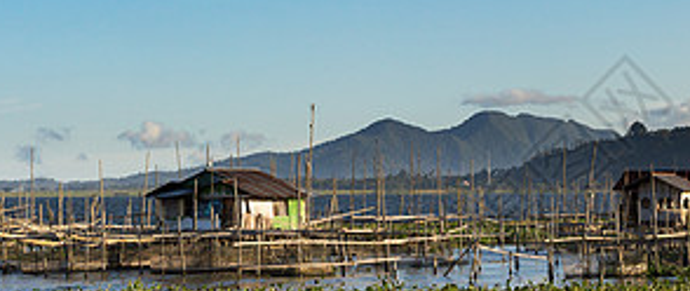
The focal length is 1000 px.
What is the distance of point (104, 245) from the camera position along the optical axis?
46.5 metres

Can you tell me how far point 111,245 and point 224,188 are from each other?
20.2 ft

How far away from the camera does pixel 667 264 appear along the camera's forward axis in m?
43.5

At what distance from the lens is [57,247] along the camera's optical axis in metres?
51.9

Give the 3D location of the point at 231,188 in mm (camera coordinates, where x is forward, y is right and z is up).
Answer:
(48171, -5083, -2044)

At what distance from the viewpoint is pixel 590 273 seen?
4267 cm

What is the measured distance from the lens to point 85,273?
4671cm

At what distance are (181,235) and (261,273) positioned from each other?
399cm

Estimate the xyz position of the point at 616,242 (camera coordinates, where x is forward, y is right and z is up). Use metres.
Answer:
(39.60, 10.94, -3.95)

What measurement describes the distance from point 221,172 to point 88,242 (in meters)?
6.58

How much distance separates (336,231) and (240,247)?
7.94m

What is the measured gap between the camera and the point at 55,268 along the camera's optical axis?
48339 millimetres

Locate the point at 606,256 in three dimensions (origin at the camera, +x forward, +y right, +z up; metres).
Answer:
(47.75, 12.72, -5.45)

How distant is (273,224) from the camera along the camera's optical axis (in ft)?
165

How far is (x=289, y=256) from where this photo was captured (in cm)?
4604

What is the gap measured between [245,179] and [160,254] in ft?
18.6

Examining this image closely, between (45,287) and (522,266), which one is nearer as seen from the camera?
(45,287)

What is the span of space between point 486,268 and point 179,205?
14.9m

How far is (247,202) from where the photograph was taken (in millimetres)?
48612
